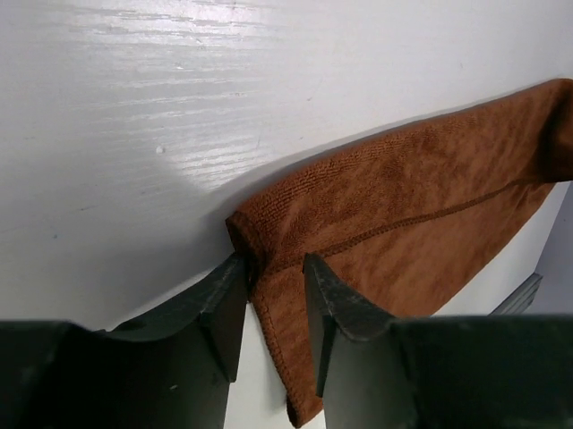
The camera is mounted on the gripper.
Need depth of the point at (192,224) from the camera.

Around 135 mm.

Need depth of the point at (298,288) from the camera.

Around 187 mm.

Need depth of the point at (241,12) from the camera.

Around 116 mm.

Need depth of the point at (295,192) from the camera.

Around 156 mm.

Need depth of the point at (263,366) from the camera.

Around 201 mm.

